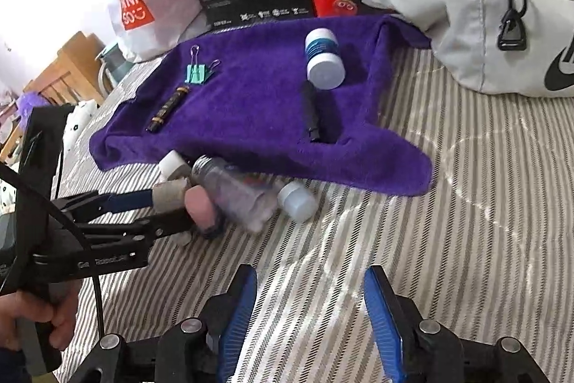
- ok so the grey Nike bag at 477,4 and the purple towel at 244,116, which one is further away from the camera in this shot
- Looks like the purple towel.
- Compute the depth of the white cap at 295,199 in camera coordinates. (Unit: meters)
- The white cap at 295,199 sits about 0.196 meters away.
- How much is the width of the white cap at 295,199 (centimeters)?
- It's about 3.0 centimeters across.
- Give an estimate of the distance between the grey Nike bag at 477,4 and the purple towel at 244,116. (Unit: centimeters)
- approx 24.7 centimeters
